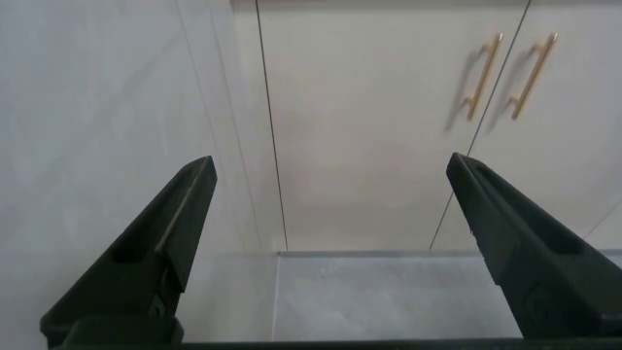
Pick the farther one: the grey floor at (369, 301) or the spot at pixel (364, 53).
The grey floor at (369, 301), by depth.
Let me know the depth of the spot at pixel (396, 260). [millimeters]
About 967 millimeters.
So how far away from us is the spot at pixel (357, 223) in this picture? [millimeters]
The spot at pixel (357, 223) sits about 801 millimeters away.
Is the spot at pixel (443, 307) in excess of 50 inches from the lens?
no
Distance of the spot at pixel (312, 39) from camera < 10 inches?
no
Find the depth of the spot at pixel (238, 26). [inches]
It's roughly 18.3 inches from the lens.
